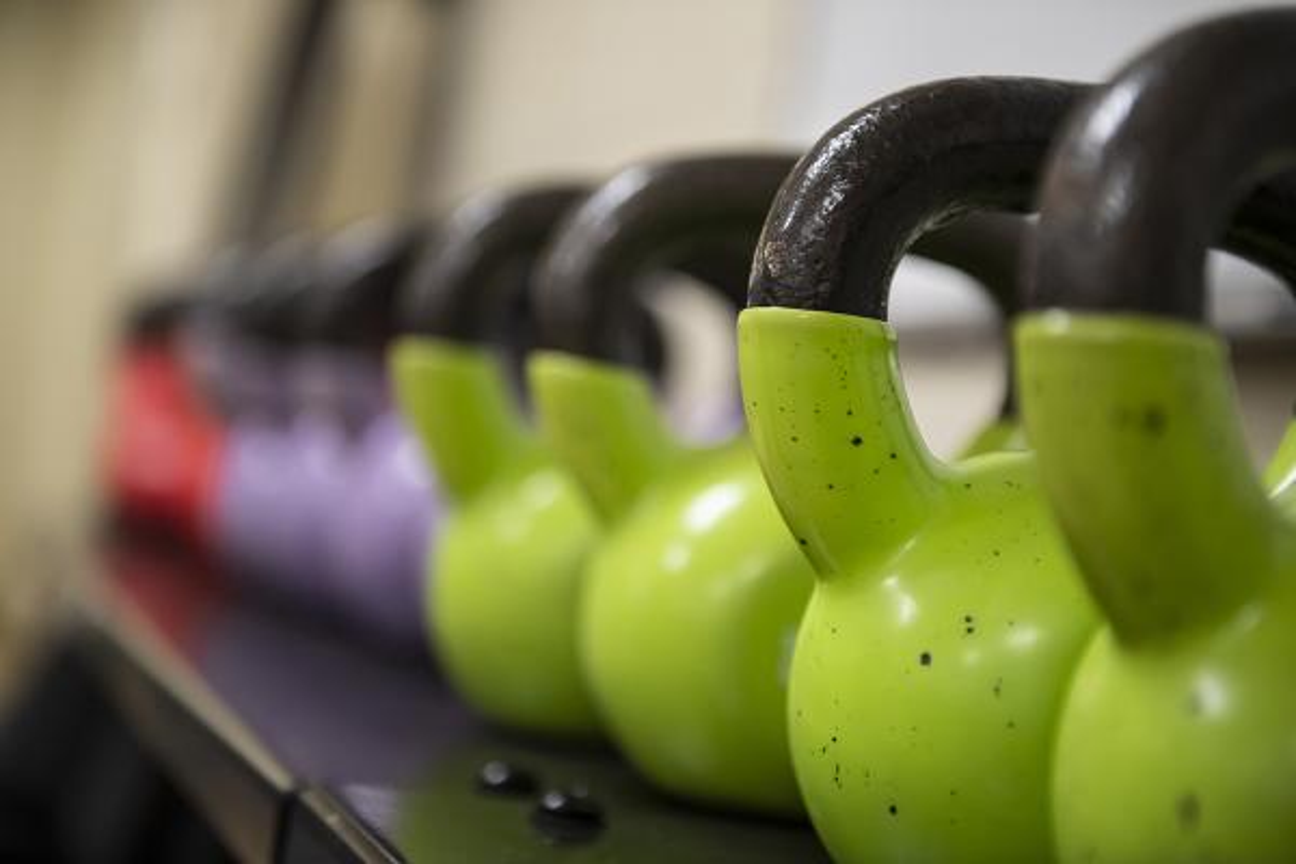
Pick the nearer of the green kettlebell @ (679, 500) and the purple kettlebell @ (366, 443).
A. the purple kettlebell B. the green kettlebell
B. the green kettlebell
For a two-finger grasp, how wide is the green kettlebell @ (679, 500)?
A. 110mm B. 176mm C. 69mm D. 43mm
B. 176mm
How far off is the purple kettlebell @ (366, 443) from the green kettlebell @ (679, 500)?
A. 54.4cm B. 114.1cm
A. 54.4cm
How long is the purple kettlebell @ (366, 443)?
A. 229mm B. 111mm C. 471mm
A. 229mm
